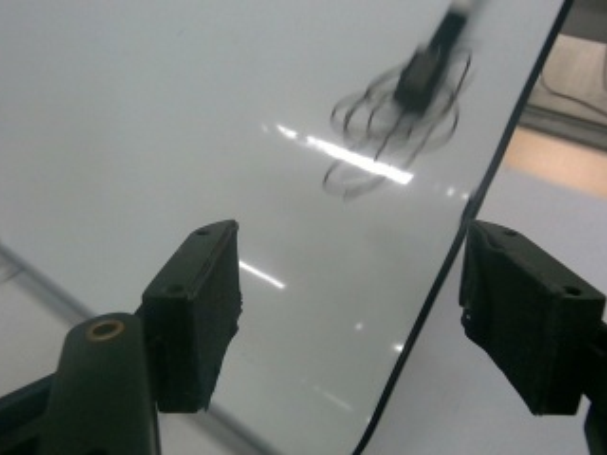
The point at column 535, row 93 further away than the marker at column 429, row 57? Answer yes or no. yes
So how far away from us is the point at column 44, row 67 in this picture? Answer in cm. 28.8
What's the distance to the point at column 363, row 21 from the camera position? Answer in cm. 19.8
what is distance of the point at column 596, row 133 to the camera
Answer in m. 1.467
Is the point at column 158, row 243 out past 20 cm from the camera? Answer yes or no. yes
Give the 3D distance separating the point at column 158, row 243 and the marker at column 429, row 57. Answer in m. 0.171
